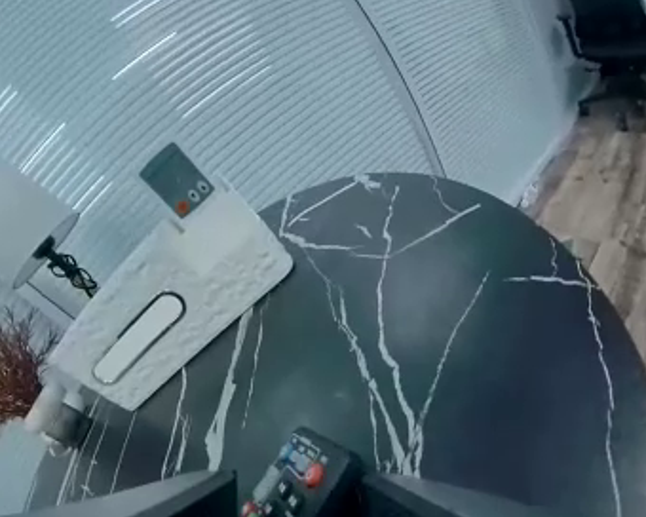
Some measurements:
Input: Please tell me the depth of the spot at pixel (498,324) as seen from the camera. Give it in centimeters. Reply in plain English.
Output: From the lens, the spot at pixel (498,324) is about 12.5 cm away.
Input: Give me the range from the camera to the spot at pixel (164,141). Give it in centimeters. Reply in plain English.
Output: The camera is separated from the spot at pixel (164,141) by 57.2 cm.
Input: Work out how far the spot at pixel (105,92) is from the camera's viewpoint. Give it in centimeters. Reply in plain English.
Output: Seen from the camera, the spot at pixel (105,92) lies at a depth of 49.0 cm.
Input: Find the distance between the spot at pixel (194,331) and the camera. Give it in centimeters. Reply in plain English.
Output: Along the camera's viewing axis, the spot at pixel (194,331) is 24.4 cm out.
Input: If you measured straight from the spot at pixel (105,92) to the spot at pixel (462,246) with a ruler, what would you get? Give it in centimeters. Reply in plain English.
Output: The actual distance between the spot at pixel (105,92) and the spot at pixel (462,246) is close to 70.5 cm.
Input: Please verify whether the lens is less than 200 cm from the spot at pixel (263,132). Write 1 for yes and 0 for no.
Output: 1
